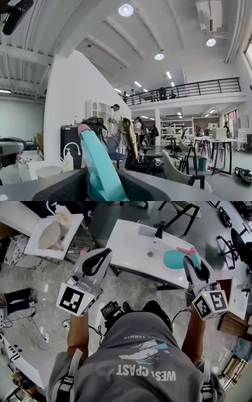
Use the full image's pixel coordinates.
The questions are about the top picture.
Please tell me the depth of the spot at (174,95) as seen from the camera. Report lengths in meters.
6.28m
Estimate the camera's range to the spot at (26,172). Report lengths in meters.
0.70m
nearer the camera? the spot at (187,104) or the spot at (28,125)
the spot at (28,125)
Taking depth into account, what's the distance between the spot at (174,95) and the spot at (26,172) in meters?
7.44m
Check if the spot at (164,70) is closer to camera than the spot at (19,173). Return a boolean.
false
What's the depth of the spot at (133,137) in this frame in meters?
1.37m
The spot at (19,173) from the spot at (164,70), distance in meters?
8.65m
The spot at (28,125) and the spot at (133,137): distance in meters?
4.55m
